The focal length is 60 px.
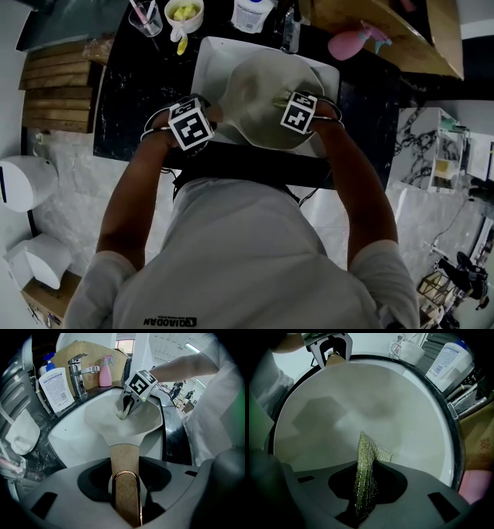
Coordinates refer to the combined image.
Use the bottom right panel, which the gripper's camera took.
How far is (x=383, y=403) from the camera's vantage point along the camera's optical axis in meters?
0.15

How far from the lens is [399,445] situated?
0.391 ft

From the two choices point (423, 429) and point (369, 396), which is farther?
point (369, 396)

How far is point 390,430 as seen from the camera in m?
0.13

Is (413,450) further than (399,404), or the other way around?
(399,404)

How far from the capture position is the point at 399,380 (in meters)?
0.10

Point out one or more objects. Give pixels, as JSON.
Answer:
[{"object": "green mesh scrubber", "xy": [366, 463]}]

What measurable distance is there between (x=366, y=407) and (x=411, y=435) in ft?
0.43

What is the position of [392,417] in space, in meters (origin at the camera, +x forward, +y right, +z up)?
(0.141, 0.056, 0.034)

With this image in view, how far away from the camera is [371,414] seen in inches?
5.76

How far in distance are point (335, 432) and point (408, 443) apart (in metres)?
0.17

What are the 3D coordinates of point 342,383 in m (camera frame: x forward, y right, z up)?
(0.103, -0.065, 0.109)

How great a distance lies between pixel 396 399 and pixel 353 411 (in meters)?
0.12

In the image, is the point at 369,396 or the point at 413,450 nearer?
the point at 413,450

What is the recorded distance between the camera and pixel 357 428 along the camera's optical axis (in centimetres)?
13.4

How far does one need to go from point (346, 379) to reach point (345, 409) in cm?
7.2

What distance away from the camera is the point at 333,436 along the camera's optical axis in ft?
0.40

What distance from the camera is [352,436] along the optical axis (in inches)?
4.98
